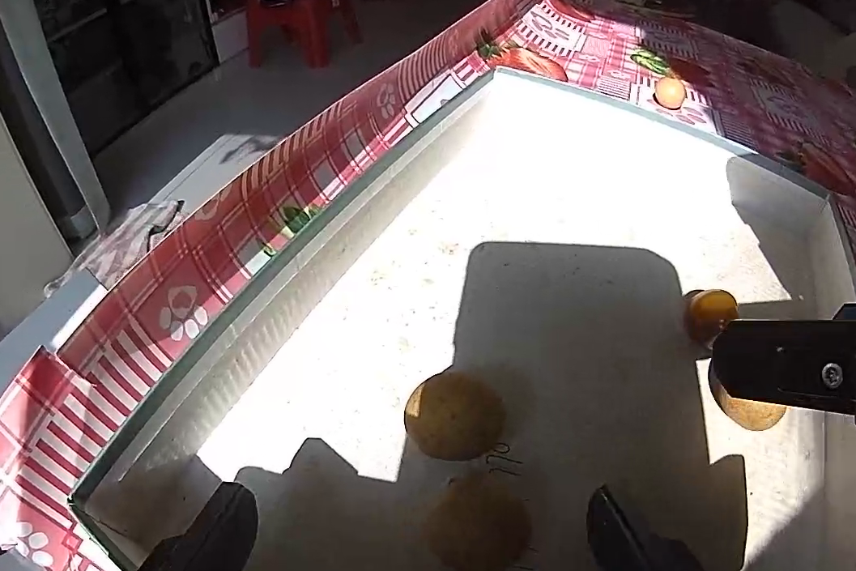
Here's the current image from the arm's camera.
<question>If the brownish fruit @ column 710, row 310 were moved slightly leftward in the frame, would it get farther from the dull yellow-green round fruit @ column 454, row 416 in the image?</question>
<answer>no</answer>
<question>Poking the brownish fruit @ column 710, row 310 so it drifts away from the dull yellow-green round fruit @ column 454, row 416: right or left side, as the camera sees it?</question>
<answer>left</answer>
